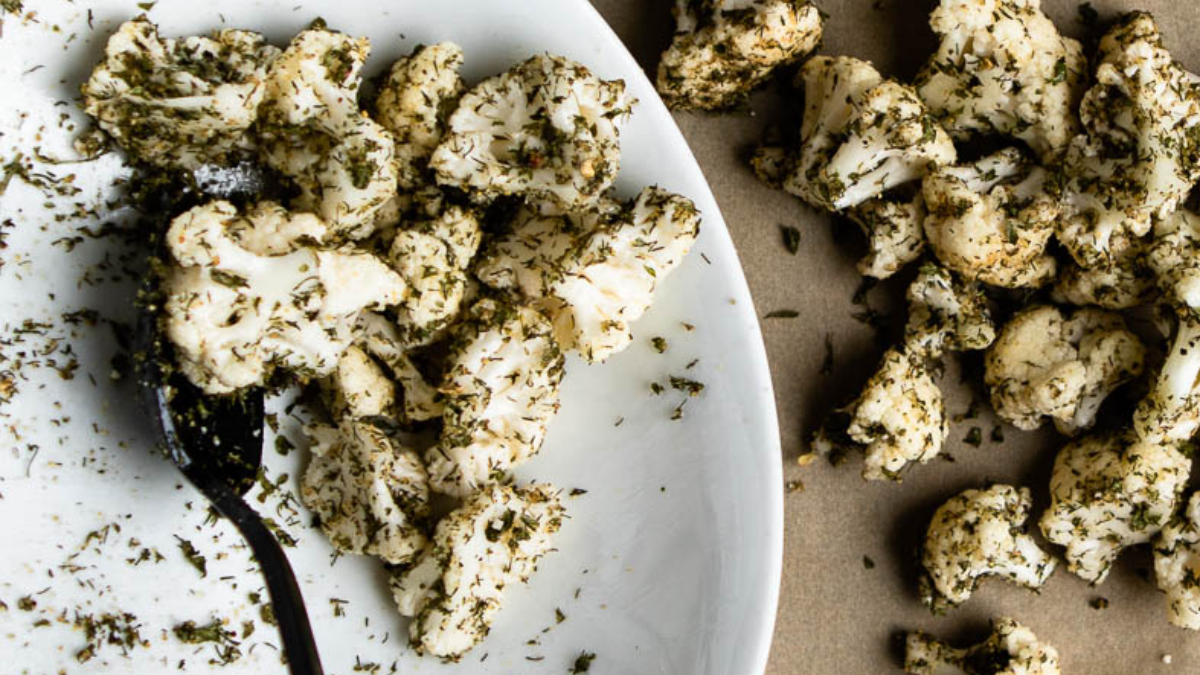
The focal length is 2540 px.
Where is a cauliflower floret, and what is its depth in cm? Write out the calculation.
Position in the image: (1130, 145)
Edges: (1095, 270), (1156, 26)
Size in the image = √((1156 - 1095)² + (270 - 26)²) = 252 px
Actual size ≈ 4.9 cm
Distance from the camera = focal length · actual size / size in the image = 2540 · 4.9 / 252 = 49.4 cm
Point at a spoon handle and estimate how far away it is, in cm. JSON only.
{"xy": [301, 669], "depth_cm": 46.2}
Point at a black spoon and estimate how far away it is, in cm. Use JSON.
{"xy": [226, 488], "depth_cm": 47.6}
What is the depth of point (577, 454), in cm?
48.7
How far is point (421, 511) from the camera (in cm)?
48.3
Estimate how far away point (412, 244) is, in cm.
47.2
